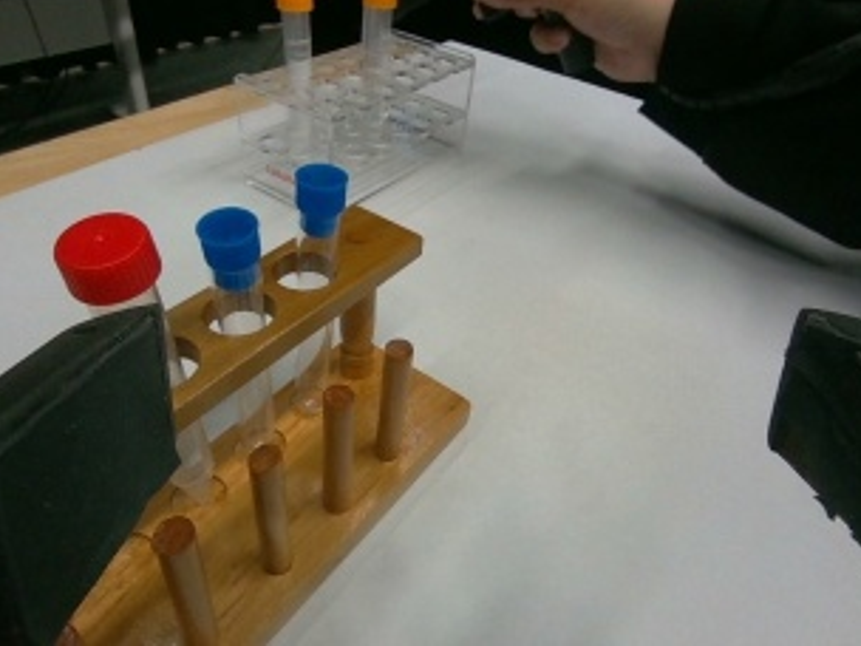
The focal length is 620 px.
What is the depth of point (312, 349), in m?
0.230
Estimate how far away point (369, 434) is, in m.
0.249
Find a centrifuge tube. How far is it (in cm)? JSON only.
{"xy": [106, 256], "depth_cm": 13.5}
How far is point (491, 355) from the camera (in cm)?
31.0
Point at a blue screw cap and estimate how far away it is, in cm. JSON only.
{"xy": [318, 177], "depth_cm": 19.0}
